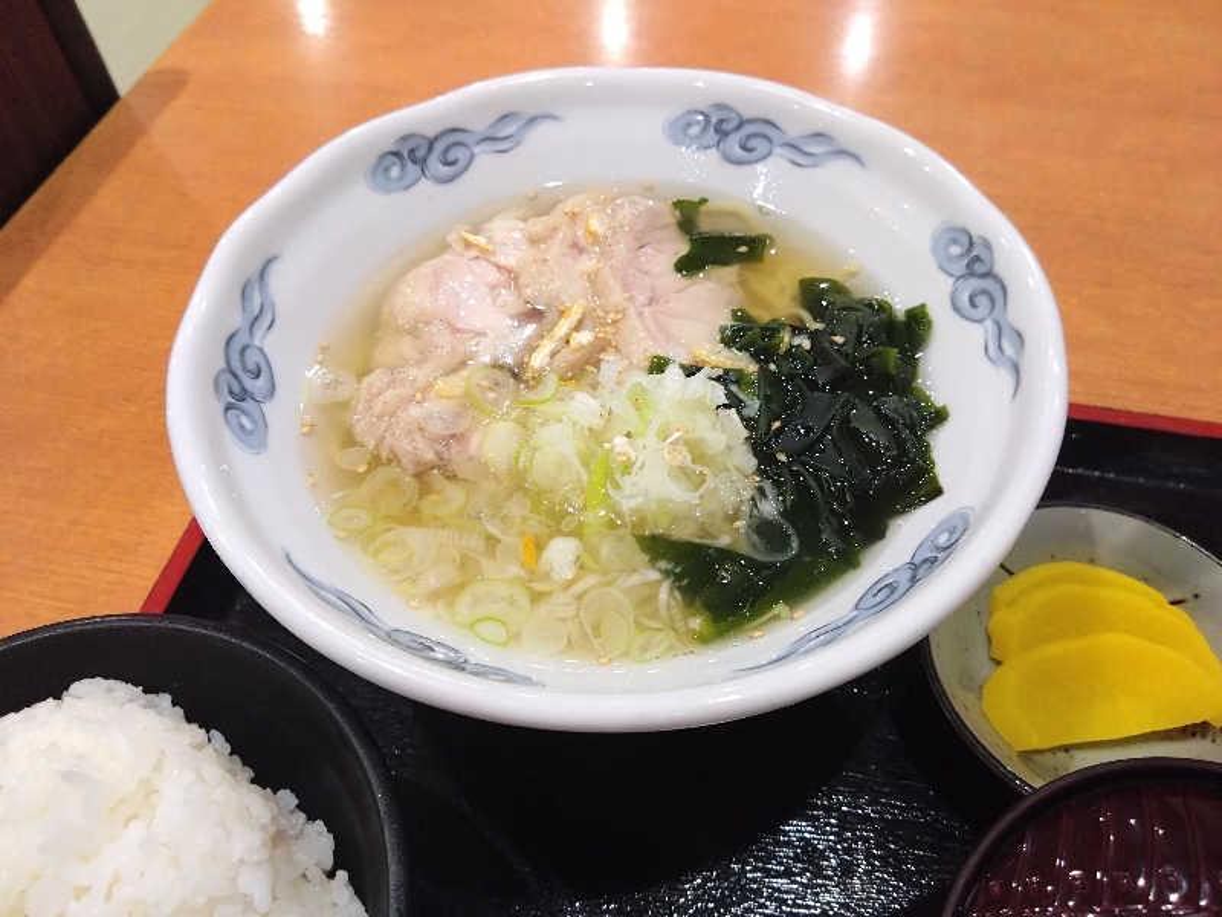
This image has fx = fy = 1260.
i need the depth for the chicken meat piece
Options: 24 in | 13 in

13 in

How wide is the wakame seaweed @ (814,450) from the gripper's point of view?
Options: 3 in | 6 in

3 in

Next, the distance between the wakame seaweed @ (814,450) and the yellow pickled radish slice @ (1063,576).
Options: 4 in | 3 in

3 in

